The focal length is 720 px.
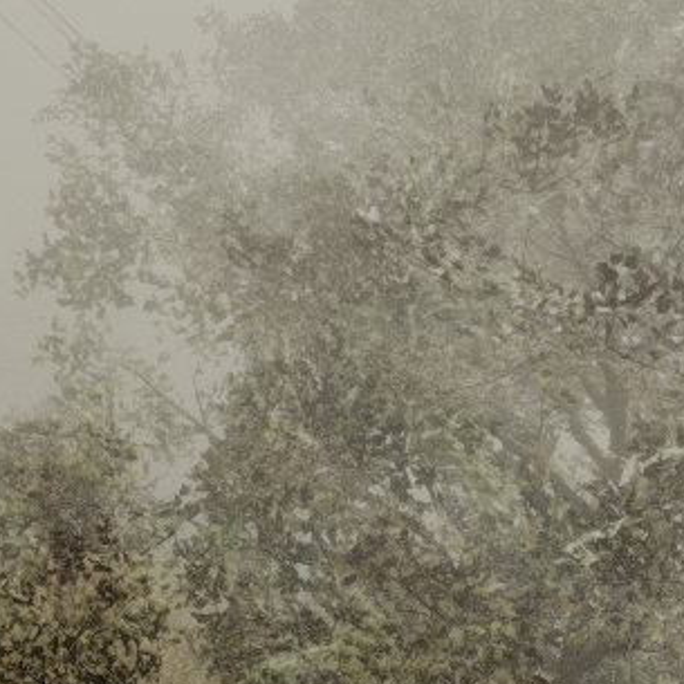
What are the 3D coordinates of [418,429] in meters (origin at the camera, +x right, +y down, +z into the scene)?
(0.71, 0.82, 7.46)

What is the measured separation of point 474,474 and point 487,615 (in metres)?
2.16

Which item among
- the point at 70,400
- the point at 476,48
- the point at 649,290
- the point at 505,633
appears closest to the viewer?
the point at 649,290

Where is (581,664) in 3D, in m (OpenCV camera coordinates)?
(2.61, 3.55, 8.92)

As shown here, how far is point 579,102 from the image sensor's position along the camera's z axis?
242 inches

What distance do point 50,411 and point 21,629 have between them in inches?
596

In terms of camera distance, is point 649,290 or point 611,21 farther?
point 611,21

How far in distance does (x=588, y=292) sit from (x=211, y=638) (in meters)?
5.72

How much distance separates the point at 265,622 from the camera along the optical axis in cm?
851

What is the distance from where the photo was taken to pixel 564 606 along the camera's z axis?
719 centimetres

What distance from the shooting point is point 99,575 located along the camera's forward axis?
6270 millimetres

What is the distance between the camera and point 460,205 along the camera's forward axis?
640cm

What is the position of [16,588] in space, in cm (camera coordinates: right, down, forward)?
(-306, 225, 665)

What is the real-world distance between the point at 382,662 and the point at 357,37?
9.06 m

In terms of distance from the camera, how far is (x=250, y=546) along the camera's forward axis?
928cm

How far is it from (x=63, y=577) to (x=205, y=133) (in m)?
9.65

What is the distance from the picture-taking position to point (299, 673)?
853cm

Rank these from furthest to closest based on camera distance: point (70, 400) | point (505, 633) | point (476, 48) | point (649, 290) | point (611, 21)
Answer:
point (476, 48) → point (611, 21) → point (70, 400) → point (505, 633) → point (649, 290)

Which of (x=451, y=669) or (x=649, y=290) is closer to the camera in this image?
(x=649, y=290)

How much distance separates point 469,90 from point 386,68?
2.47m

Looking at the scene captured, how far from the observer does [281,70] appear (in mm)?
16007

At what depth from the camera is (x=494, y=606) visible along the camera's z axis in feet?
30.1
